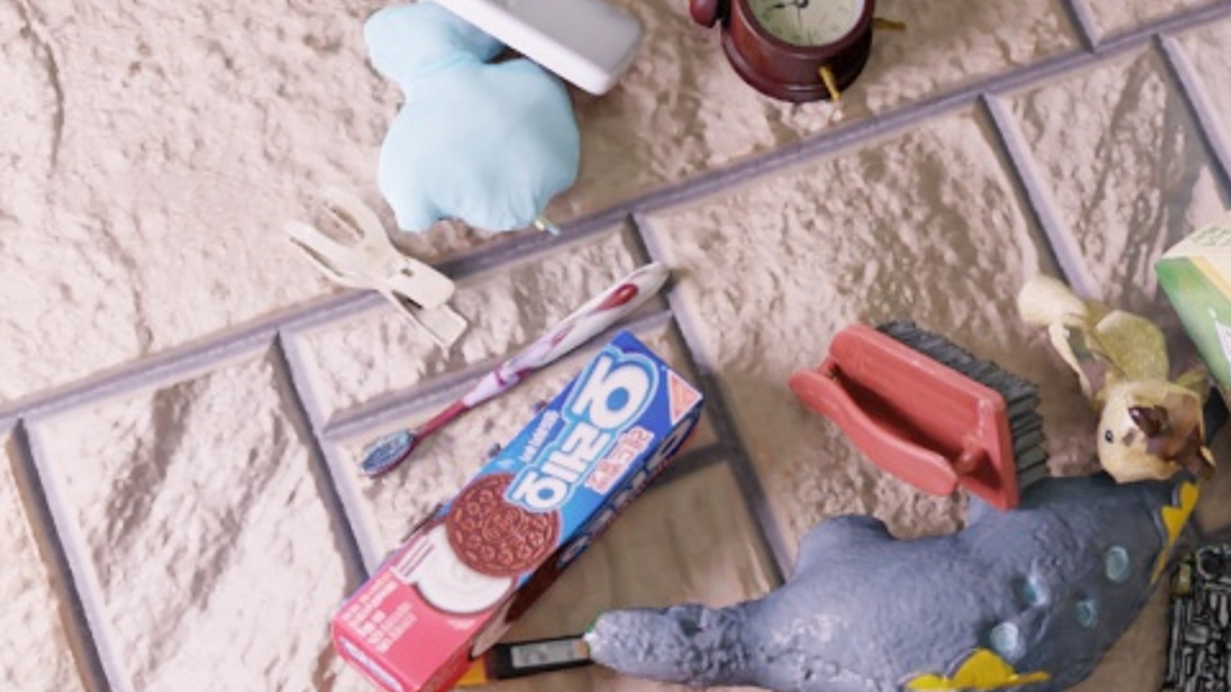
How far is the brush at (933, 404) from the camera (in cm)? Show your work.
Edges: (826, 358), (1046, 475)
True size across the view ≈ 12.2 cm
Size in pixels = √((1046 − 826)² + (475 − 358)²) = 249 px
Focal length ≈ 2350 px
Depth = focal length × true size / size in pixels = 2350 × 12.2 / 249 = 115.1 cm
